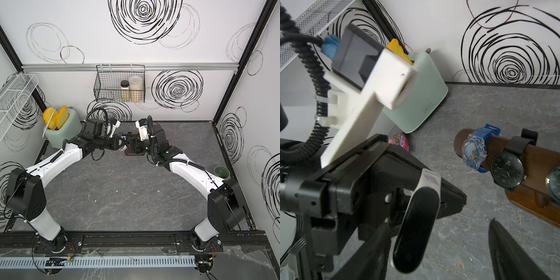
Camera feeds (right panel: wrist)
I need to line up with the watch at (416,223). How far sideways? 14 mm left or so.
